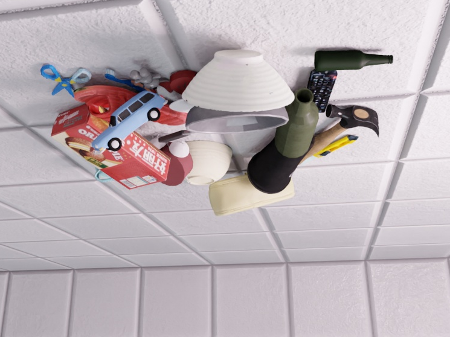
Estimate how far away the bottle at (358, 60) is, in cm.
88.9
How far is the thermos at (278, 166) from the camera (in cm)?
123.1
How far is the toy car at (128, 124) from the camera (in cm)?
95.4
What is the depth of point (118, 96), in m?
1.01
